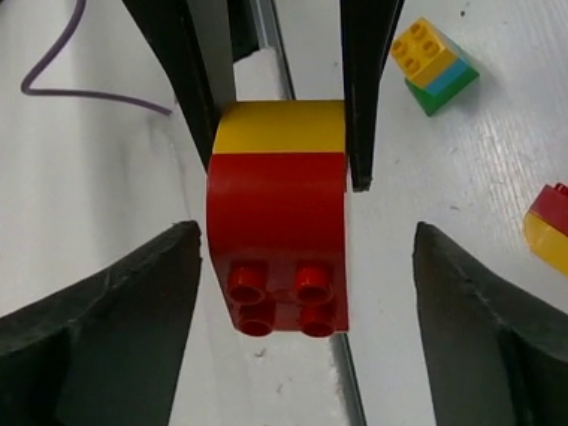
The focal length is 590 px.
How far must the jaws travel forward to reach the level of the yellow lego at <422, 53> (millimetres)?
214 millimeters

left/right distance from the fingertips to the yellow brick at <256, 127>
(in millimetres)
12 millimeters to the left

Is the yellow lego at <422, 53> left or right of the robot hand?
Right

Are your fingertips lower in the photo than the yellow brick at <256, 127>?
Yes

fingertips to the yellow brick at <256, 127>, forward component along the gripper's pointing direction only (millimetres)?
16 millimeters

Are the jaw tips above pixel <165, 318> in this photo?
Yes

